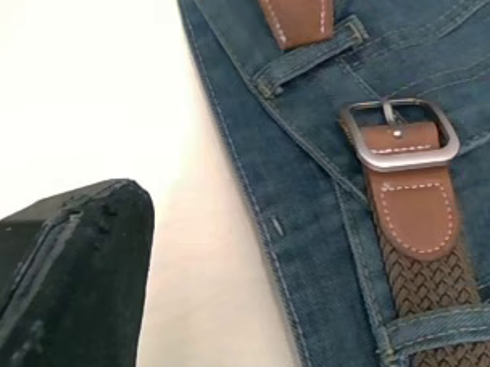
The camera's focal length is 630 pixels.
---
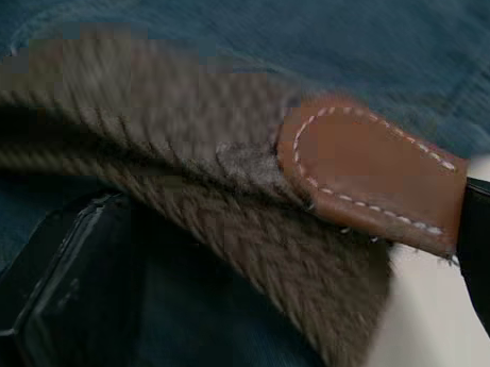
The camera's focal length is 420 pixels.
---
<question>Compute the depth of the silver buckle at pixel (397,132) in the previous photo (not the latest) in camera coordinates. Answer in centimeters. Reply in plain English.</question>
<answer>Estimated at 23.2cm.</answer>
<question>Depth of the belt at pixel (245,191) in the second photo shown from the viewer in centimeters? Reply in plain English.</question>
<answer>Its depth is about 7.9cm.</answer>
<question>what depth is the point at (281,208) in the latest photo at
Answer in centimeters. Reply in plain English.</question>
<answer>Estimated at 8.1cm.</answer>
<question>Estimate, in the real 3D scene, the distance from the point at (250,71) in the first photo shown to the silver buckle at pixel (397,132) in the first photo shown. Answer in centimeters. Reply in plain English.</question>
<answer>Close to 8.2cm.</answer>
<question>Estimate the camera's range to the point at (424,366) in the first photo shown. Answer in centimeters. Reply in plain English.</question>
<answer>I'd say 19.3cm.</answer>
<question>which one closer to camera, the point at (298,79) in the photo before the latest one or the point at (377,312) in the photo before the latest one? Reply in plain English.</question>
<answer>Should be the point at (377,312) in the photo before the latest one.</answer>
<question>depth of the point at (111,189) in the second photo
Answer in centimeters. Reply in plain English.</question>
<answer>Around 8.2cm.</answer>
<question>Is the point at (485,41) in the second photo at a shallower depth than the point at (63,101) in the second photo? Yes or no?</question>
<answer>No</answer>
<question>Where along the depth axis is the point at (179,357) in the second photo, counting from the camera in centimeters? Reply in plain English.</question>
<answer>The camera is 9.6cm from the point at (179,357) in the second photo.</answer>
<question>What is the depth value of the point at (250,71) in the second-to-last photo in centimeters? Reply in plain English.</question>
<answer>It's 28.5cm away.</answer>
